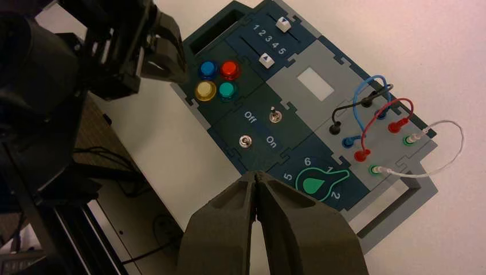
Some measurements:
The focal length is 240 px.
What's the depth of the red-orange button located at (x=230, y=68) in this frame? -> 14.0 inches from the camera.
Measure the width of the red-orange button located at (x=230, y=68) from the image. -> That'd be about 1.1 inches.
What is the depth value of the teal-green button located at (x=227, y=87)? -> Depth: 13.8 inches.
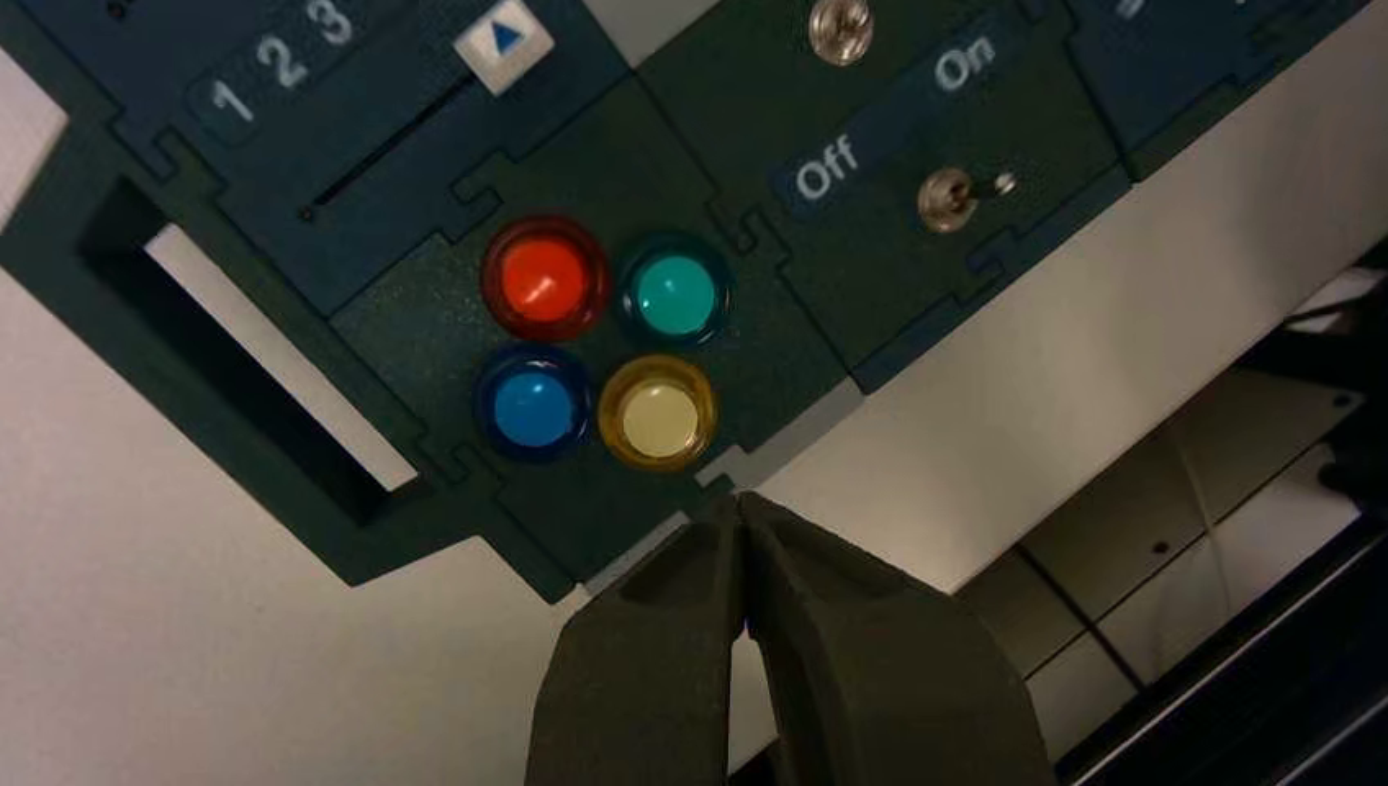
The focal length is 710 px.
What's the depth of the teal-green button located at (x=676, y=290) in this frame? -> 7.2 inches from the camera.
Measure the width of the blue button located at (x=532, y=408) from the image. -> That'd be about 0.8 inches.
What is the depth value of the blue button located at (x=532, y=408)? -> Depth: 7.3 inches.
